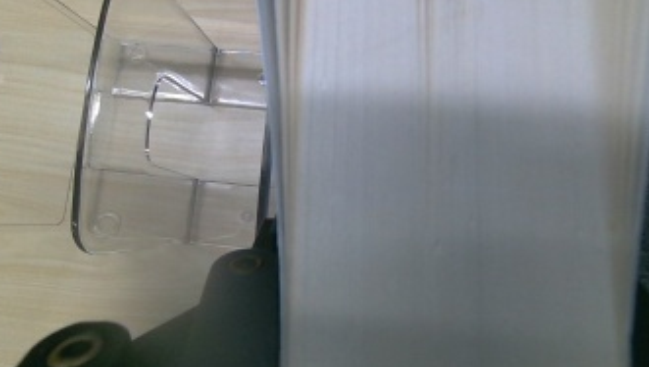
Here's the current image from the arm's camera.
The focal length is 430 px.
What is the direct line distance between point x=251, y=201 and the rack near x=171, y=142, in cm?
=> 7 cm
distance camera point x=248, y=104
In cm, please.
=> 31 cm
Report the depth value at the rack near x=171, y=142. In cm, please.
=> 31 cm
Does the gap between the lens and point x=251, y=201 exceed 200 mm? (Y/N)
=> Y
